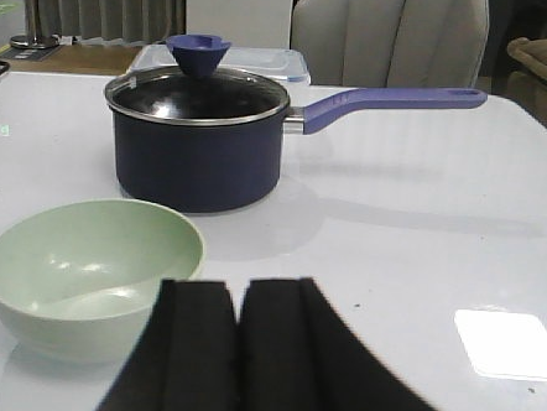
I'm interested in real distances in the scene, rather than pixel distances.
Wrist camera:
The Euclidean distance from point x=396, y=404 to point x=446, y=14 measures 159.3 cm.
From where the picture was taken, point x=446, y=14 is about 153.5 cm away.
Relative to the camera, point x=473, y=107 sits at a depth of 58.5 cm.
Along the camera's viewing axis, point x=405, y=10 is 161.3 cm out.
The vector from point x=473, y=107 to point x=300, y=187 has a length of 18.0 cm.
In this photo, of point x=396, y=404 and point x=259, y=155, the one closer to the camera is point x=396, y=404.
